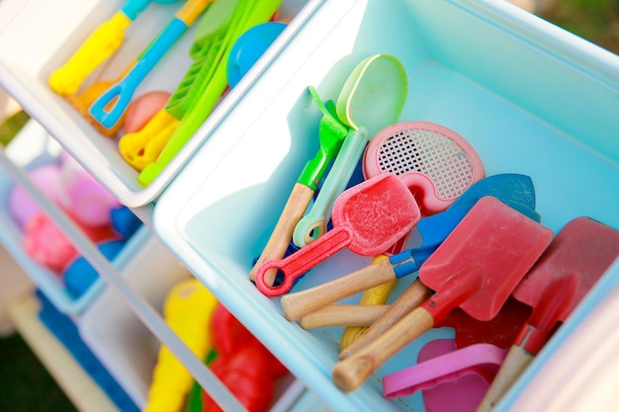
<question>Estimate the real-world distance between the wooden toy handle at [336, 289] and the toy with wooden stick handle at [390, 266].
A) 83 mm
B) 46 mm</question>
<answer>B)</answer>
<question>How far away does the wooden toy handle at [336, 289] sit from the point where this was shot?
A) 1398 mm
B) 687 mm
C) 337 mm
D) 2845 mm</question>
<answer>B)</answer>
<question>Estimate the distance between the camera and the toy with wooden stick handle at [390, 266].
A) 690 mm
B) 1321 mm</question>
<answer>A)</answer>
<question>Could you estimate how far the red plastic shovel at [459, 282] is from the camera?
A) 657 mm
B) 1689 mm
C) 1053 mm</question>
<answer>A)</answer>
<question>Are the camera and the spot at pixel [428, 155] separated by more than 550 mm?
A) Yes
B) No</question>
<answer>A)</answer>
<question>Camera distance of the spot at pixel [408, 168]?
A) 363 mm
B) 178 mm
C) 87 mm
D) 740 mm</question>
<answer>D)</answer>
